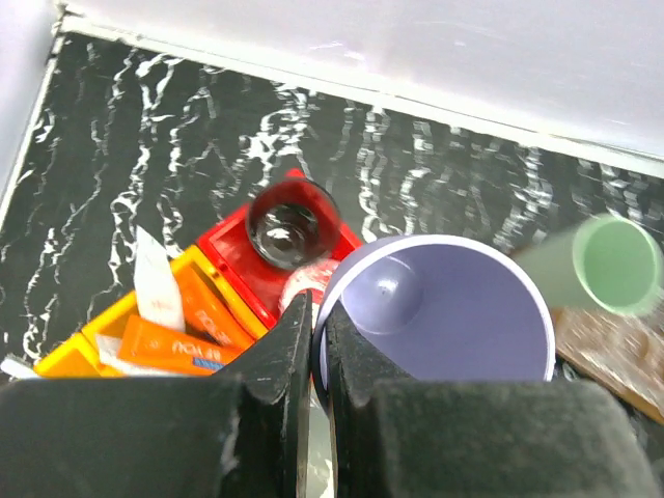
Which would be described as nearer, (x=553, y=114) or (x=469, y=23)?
(x=469, y=23)

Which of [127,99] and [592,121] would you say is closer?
[127,99]

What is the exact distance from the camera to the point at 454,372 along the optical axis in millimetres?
163

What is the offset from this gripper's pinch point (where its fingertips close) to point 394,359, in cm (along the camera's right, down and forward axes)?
(3.4, 3.0, 3.4)

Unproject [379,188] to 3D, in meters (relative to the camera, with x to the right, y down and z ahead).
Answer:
(0.067, -0.077, 0.497)

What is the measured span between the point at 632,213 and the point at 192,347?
59.3cm

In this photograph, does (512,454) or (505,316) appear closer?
(512,454)

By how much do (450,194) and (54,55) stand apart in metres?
0.493

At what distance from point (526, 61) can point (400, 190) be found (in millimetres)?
199

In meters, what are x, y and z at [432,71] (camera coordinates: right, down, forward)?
(0.130, -0.219, 0.489)

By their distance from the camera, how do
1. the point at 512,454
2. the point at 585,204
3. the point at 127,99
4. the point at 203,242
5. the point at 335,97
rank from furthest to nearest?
the point at 585,204, the point at 335,97, the point at 127,99, the point at 203,242, the point at 512,454

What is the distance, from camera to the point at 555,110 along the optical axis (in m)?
0.526

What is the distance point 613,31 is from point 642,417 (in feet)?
1.482

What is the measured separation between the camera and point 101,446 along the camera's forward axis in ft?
0.099

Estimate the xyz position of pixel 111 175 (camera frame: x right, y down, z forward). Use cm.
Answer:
(-23.4, -8.3, 44.4)

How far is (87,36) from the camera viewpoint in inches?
18.38

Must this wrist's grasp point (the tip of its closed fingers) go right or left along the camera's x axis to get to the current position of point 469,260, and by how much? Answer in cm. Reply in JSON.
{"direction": "right", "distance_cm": 5.4}

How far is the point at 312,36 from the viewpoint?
463mm

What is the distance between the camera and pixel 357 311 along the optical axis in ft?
0.639

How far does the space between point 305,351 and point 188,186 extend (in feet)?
1.324

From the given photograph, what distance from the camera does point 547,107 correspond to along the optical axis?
0.524m

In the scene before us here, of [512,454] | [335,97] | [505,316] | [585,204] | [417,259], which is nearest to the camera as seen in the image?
[512,454]

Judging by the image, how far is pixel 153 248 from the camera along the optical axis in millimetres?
324

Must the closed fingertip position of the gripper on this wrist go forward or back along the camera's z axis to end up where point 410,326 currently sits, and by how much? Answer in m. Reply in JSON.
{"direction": "forward", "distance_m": 0.044}

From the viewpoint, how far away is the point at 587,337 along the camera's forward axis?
41.9 cm

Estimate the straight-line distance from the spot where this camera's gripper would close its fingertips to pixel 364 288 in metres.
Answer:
0.049

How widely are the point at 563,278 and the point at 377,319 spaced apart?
10.05 inches
